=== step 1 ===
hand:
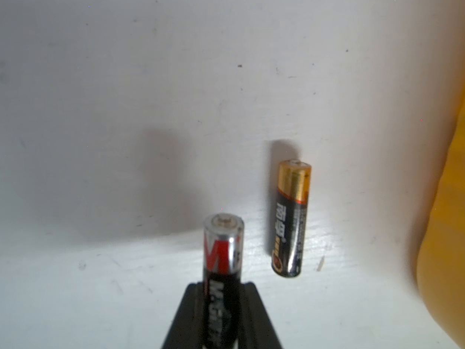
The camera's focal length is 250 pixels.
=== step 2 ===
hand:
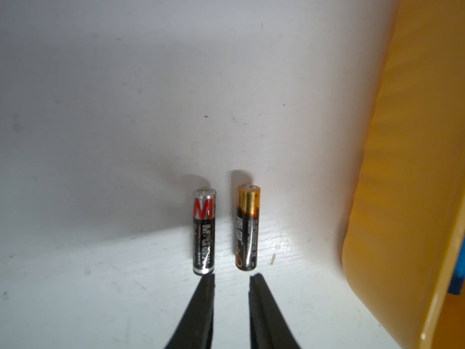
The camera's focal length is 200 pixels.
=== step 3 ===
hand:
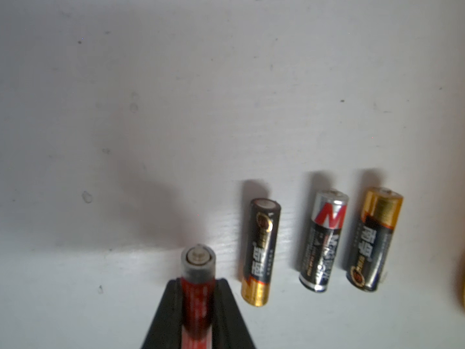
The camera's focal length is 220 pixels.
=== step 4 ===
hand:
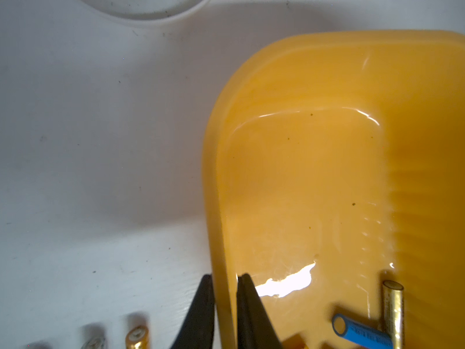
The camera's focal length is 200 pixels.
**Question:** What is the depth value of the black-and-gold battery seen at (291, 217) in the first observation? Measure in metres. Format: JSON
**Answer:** {"estimate_m": 0.109}

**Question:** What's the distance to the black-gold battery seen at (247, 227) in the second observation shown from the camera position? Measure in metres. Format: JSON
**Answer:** {"estimate_m": 0.116}

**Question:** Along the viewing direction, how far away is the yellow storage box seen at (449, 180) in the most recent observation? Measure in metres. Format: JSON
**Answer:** {"estimate_m": 0.125}

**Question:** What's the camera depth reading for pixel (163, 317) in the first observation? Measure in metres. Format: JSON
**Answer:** {"estimate_m": 0.129}

